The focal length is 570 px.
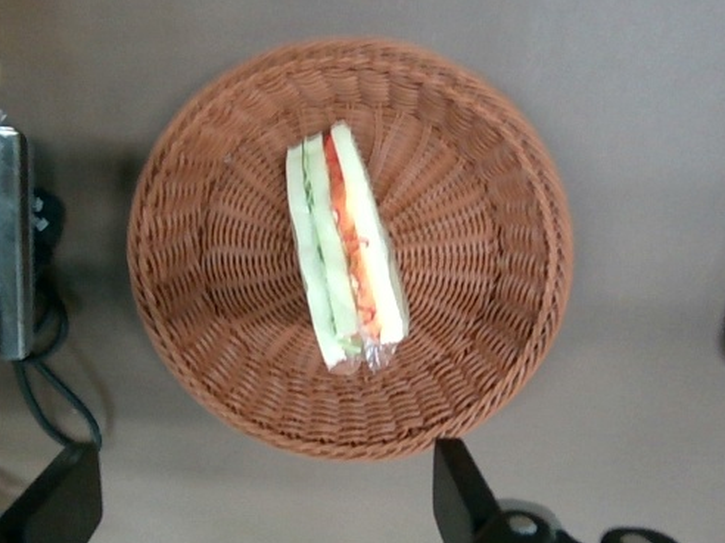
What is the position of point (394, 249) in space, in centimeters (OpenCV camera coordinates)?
(2.2, -1.6, 40.1)

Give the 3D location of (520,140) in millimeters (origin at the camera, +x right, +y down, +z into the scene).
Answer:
(96, -80, 349)

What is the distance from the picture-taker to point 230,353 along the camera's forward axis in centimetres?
44.0

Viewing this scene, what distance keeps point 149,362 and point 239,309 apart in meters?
0.10

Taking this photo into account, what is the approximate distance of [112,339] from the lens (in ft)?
1.52

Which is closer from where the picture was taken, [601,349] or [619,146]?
[619,146]

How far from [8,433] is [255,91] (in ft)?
1.27

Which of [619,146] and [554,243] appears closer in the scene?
[554,243]

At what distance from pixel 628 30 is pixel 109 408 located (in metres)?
0.49

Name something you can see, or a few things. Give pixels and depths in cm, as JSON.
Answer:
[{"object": "round reddish-brown basket", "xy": [485, 194], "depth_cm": 40.4}, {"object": "sandwich", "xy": [345, 246], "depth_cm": 33.1}]

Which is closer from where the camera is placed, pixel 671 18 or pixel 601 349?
pixel 671 18

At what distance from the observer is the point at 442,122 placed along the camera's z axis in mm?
375

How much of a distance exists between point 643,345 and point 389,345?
246 mm

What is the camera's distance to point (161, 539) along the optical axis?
0.53m

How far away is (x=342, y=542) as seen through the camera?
526 mm

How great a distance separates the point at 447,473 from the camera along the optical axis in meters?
0.13

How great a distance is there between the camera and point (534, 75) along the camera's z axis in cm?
38.9

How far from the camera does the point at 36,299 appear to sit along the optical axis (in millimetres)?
438
